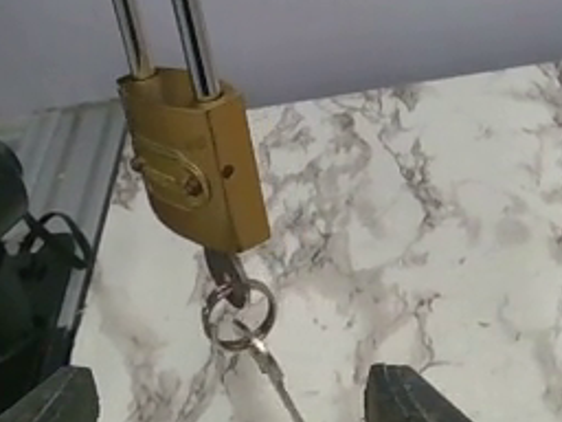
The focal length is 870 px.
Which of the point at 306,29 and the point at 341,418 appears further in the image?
the point at 306,29

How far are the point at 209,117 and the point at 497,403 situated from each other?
13.21 inches

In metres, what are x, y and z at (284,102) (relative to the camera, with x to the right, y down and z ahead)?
(0.002, -0.092, 0.748)

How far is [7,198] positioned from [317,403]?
19.6 cm

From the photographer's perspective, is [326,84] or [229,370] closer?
[229,370]

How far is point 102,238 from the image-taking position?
60.4 centimetres

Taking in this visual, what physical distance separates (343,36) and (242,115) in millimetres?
591

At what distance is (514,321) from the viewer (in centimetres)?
47.0

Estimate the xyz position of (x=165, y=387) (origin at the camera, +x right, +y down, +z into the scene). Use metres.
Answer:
(-0.064, 0.099, 0.477)

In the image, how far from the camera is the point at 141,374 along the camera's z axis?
0.488 metres

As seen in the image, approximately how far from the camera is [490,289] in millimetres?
494

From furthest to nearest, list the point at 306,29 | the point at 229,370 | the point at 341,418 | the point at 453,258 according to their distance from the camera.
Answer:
the point at 306,29, the point at 453,258, the point at 229,370, the point at 341,418

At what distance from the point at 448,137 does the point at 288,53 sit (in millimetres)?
169

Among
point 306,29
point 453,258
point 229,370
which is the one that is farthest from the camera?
point 306,29

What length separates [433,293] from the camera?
49.9 centimetres

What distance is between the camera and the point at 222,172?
0.453 ft

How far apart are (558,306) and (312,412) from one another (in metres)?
0.148

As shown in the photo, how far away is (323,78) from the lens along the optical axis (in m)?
0.735

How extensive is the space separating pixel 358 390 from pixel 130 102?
0.329m

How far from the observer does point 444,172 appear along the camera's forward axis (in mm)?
590

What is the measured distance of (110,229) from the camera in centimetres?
61.0

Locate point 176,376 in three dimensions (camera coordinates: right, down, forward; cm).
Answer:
(-5.9, 9.4, 48.4)
